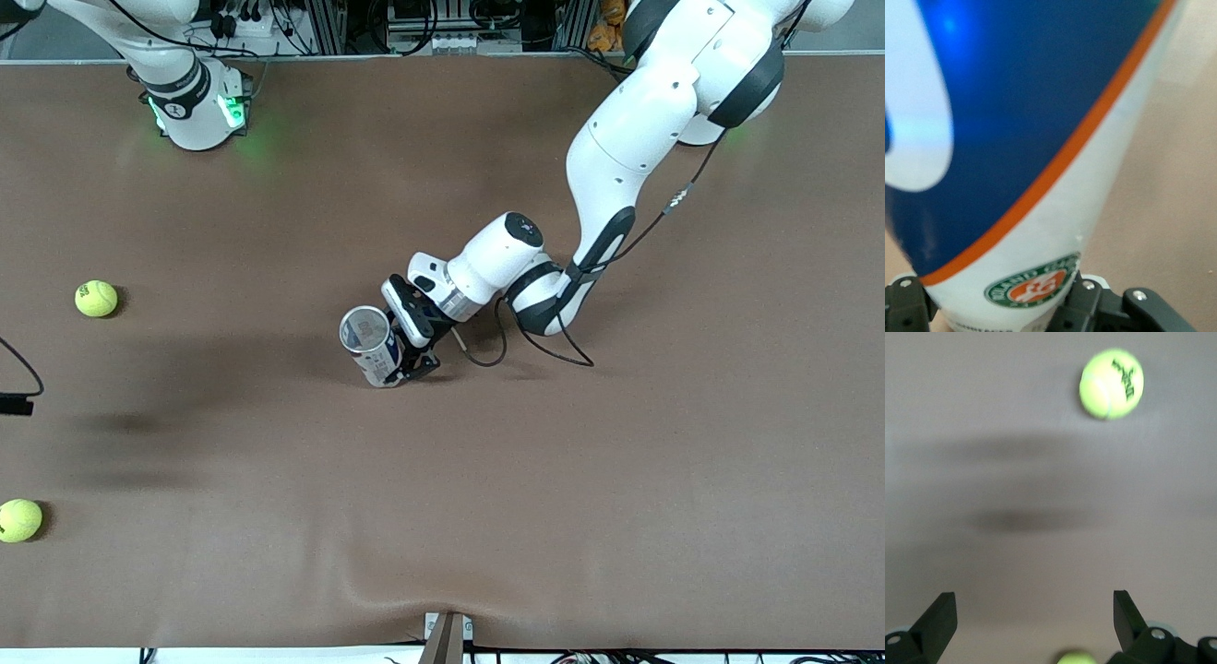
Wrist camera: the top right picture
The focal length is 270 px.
How far is the can near 1005,104 from my fingertips?
A) 5 inches
B) 3 inches
A
